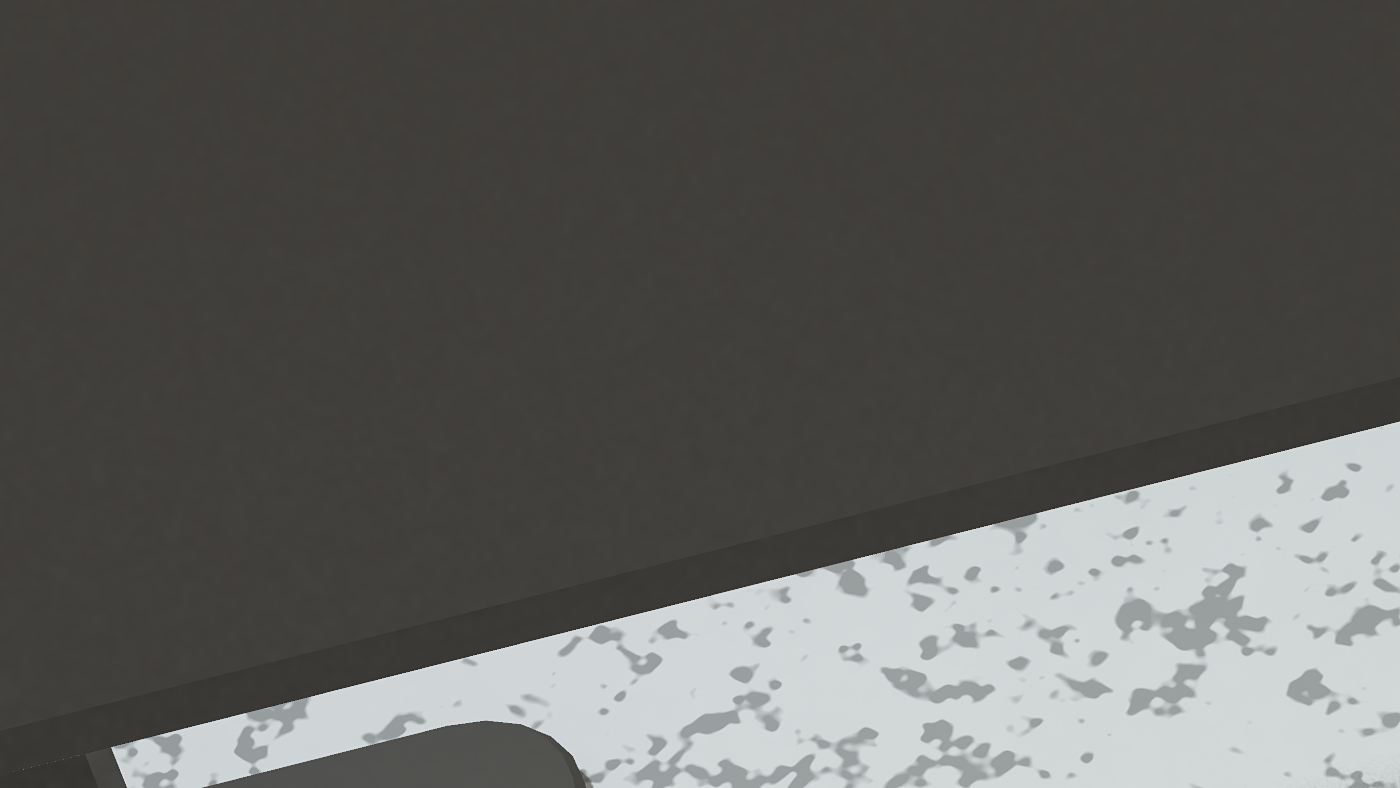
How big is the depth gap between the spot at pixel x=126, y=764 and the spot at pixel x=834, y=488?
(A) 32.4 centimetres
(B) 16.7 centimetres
(B) 16.7 centimetres
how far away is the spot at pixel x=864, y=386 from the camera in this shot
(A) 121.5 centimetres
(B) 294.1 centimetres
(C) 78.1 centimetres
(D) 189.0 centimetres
(C) 78.1 centimetres
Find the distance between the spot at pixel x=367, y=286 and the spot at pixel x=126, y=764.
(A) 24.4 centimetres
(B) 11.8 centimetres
(A) 24.4 centimetres
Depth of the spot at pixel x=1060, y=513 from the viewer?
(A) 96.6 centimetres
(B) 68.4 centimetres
(A) 96.6 centimetres
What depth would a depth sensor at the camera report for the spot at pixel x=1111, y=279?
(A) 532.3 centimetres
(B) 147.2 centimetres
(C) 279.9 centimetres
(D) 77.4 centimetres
(D) 77.4 centimetres
